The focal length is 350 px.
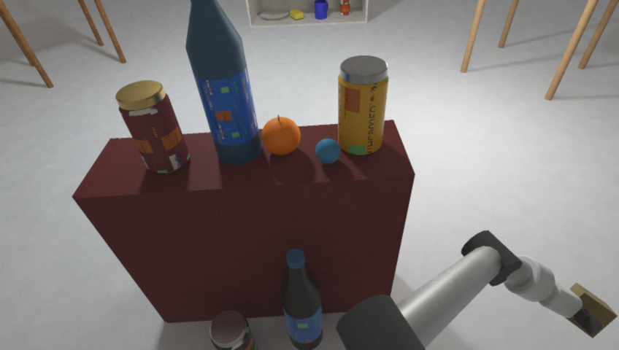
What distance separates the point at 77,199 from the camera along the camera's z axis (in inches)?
20.82

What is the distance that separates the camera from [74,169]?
1261 millimetres

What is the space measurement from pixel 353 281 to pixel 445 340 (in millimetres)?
247

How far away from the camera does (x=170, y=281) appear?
27.22 inches

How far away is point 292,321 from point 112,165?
43.1 centimetres

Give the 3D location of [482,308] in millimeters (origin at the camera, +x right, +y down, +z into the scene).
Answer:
(398, 309, 796)

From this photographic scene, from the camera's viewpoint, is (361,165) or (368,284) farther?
(368,284)

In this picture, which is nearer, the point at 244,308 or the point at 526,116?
the point at 244,308

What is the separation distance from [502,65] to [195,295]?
1.711 m

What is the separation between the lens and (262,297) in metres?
0.749

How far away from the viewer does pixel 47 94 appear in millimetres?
1716

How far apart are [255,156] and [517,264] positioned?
45.9 centimetres

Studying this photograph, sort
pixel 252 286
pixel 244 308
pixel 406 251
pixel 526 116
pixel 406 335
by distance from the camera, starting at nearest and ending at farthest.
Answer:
pixel 406 335 → pixel 252 286 → pixel 244 308 → pixel 406 251 → pixel 526 116

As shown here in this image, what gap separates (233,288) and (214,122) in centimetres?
37.6

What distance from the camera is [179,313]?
784 mm

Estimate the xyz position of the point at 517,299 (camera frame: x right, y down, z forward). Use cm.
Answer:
(48.7, 29.2, 80.9)

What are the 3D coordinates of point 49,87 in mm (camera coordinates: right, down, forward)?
(-1328, -449, 1762)

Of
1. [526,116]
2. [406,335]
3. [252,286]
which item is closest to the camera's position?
[406,335]

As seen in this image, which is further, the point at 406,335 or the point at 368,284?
the point at 368,284

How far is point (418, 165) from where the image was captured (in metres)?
1.176

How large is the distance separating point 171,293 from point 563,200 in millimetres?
1099

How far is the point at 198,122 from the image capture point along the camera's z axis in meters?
1.452

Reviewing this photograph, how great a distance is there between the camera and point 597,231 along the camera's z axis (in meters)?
0.937
